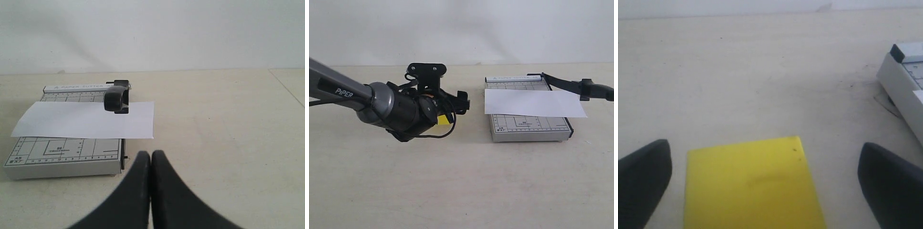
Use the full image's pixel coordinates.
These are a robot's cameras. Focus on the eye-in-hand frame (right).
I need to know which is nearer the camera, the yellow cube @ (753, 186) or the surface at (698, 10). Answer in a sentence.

Of the surface at (698, 10) and the yellow cube @ (753, 186), the one nearer the lens is the yellow cube @ (753, 186).

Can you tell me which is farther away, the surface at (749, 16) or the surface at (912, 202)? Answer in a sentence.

In this photo, of the surface at (749, 16) and the surface at (912, 202), the more distant one is the surface at (749, 16).

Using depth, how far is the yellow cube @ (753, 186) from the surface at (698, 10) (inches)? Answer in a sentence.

The surface at (698, 10) lies at a distance from the yellow cube @ (753, 186) of about 10.9 inches.

